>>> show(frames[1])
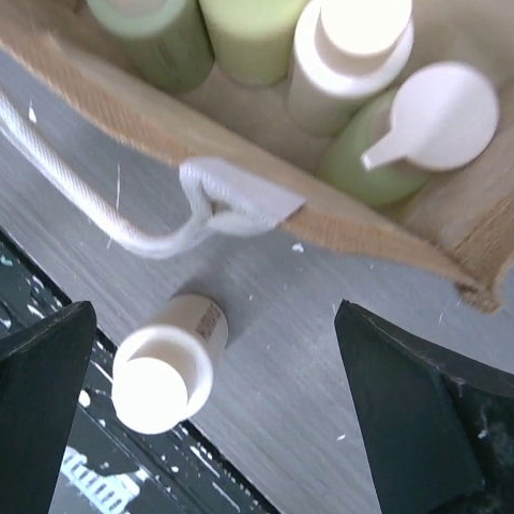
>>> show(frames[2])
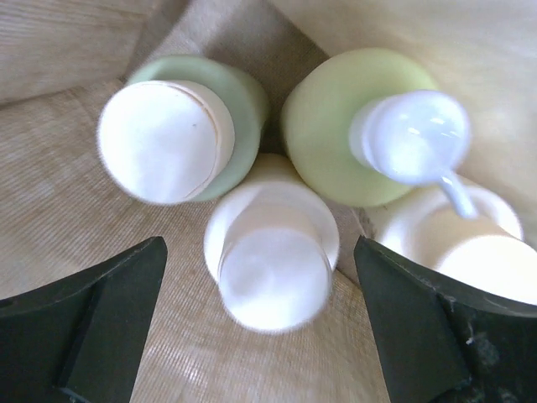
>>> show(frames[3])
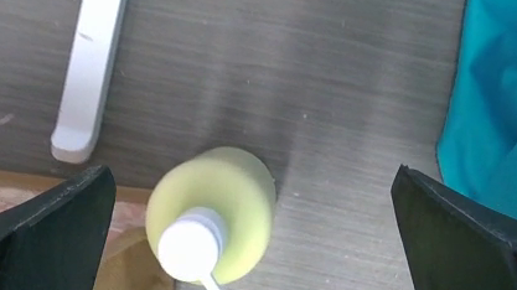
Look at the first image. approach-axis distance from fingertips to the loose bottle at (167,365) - 2.9 cm
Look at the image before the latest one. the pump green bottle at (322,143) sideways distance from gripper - 2.9 cm to the right
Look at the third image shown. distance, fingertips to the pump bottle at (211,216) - 11.5 cm
